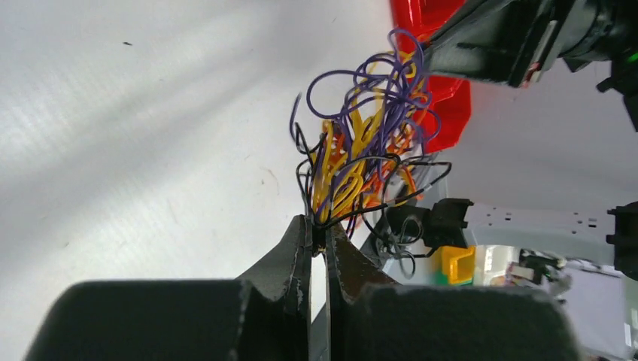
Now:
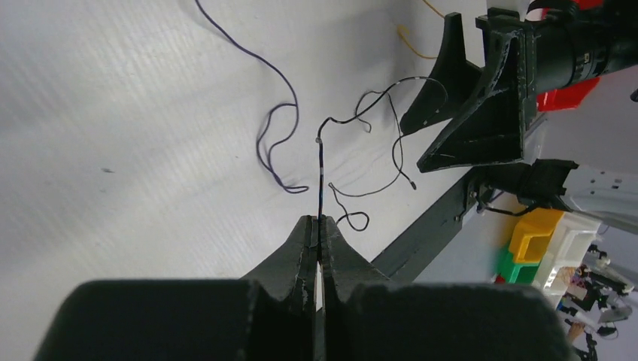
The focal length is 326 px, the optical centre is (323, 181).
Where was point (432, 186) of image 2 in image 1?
hidden
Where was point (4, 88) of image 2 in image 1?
out of view
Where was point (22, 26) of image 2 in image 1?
out of view
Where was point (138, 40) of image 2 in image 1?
out of view
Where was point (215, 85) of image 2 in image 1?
[32, 289]
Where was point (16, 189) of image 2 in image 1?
out of view
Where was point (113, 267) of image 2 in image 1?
out of view
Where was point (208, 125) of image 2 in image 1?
[33, 332]
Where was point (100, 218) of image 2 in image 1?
out of view
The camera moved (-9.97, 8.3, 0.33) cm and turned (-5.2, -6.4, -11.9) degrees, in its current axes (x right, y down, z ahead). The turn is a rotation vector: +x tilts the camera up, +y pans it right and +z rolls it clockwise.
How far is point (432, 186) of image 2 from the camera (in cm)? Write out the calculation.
Same point in image 1: hidden, so can't triangulate
Depth ≈ 50.7 cm
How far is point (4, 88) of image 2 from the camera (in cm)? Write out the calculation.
Same point in image 1: out of view, so can't triangulate
Depth ≈ 16.6 cm
